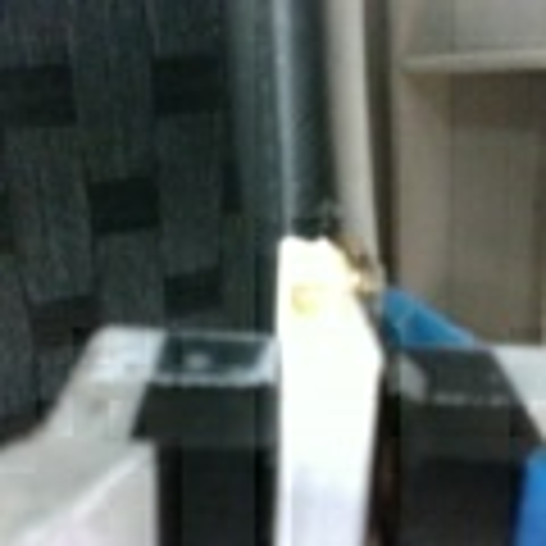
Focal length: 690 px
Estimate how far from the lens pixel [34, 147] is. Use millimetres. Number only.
329
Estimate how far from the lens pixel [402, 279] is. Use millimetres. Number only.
208
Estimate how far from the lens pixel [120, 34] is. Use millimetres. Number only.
329
